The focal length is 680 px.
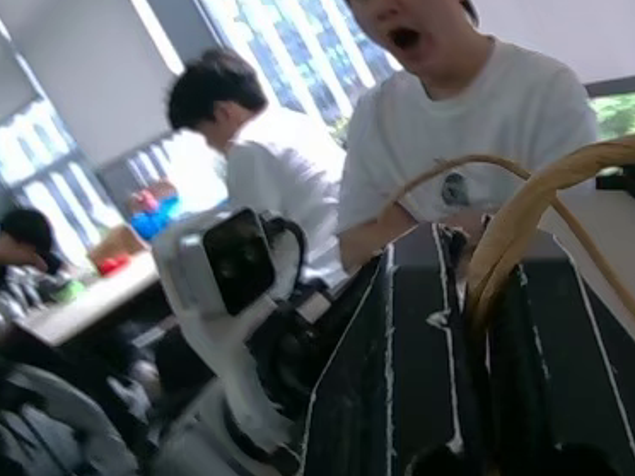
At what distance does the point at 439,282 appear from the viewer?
2.96 inches

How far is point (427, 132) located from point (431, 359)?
86.9 centimetres

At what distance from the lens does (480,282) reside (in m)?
0.08

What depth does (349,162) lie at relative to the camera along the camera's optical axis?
995mm

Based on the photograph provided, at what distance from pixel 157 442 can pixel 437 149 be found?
63.8cm

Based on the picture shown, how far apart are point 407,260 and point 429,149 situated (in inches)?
33.73

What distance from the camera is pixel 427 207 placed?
3.099 ft

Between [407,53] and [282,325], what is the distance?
0.63 meters

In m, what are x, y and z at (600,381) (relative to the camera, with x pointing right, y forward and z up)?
(0.027, 0.064, -0.014)

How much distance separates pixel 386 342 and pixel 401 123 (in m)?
0.88

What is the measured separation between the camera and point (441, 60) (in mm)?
858

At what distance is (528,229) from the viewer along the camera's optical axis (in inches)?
3.13

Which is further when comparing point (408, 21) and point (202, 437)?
point (408, 21)

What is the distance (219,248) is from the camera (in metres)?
0.31

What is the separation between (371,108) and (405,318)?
90.7cm

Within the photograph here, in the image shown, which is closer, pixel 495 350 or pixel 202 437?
pixel 495 350

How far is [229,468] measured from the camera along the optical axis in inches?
13.63

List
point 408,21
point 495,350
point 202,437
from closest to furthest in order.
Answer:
point 495,350
point 202,437
point 408,21

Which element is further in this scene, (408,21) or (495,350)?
(408,21)

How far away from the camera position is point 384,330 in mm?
71

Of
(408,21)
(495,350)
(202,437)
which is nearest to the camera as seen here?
(495,350)

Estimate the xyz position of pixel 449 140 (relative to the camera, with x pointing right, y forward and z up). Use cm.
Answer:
(18.1, 89.8, 13.2)

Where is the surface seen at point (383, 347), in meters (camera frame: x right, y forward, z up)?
(0.007, 0.069, -0.011)
